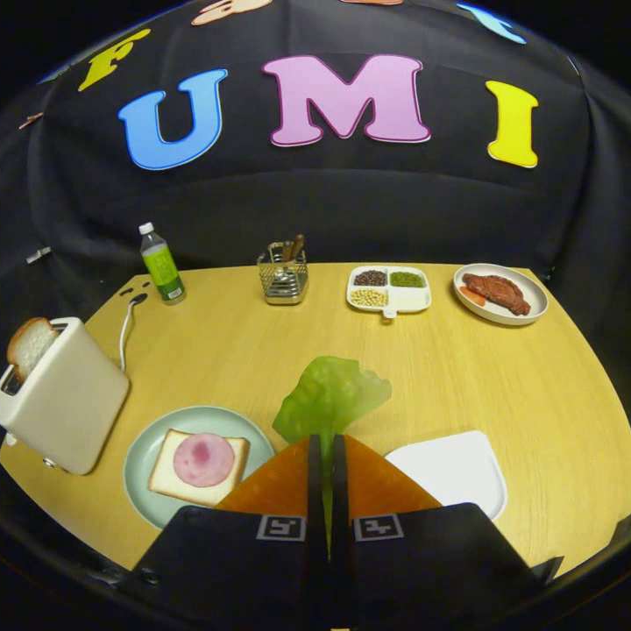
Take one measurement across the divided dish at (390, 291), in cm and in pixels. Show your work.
Physical size ≈ 16.3 cm
Opposite edges: (346, 292), (430, 292)
Size in pixels = 430 - 346 = 84 px
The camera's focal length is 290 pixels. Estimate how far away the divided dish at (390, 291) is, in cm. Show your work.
Depth = focal length × physical size / size in pixels = 290 × 16.3 / 84 = 56.3 cm
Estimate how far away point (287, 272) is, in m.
0.515
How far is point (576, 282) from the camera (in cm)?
68.3
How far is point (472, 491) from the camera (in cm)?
22.7
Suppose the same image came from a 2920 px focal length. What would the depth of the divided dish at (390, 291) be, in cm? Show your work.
Depth = focal length × physical size / size in pixels = 2920 × 16.3 / 84 = 566.6 cm
